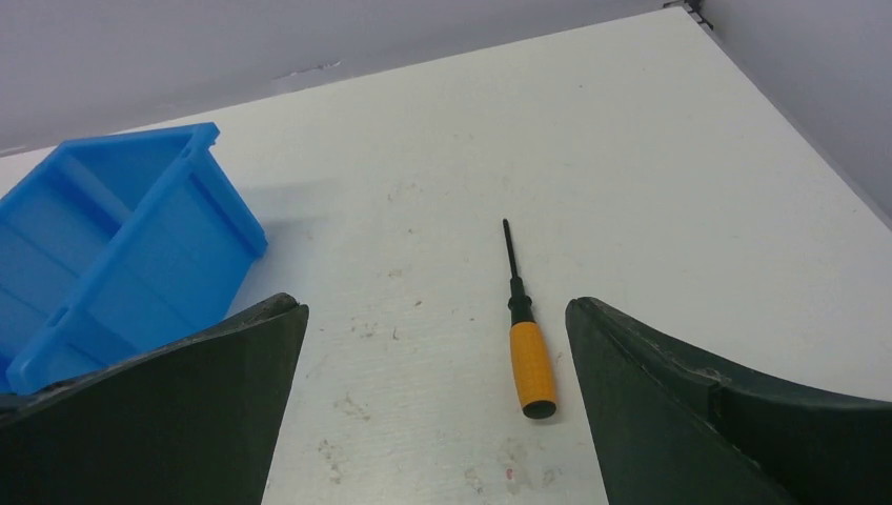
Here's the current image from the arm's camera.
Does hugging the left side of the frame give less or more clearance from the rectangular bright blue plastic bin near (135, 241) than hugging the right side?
less

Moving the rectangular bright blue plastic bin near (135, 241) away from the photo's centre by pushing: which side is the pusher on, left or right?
right

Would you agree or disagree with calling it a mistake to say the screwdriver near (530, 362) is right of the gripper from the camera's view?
disagree

